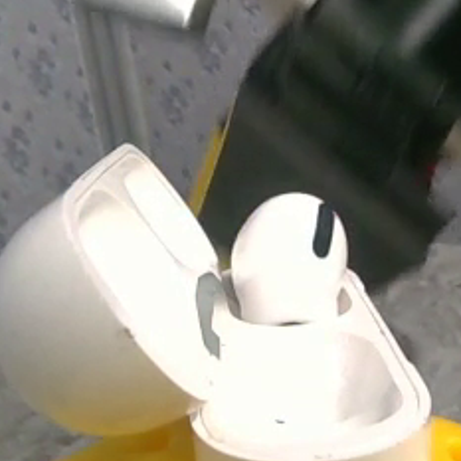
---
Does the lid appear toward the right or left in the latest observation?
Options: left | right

left

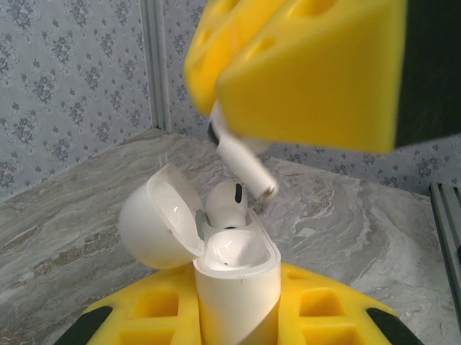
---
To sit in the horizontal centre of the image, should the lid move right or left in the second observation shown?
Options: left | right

right

